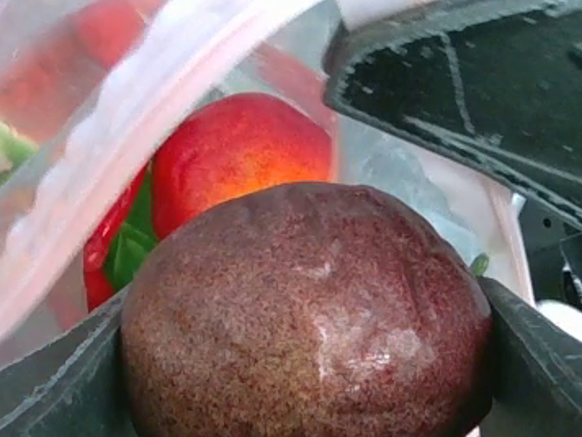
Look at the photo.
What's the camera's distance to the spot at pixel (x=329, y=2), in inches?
Around 4.2 inches.
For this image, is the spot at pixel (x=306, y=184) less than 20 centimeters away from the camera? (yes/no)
Yes.
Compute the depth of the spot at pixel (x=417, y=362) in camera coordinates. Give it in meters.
Around 0.105 meters.
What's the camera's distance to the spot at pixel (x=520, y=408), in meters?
Around 0.107 meters.
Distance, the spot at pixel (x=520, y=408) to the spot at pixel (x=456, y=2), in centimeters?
Around 6.1 centimeters.
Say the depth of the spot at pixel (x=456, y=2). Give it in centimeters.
Around 9.7 centimeters.
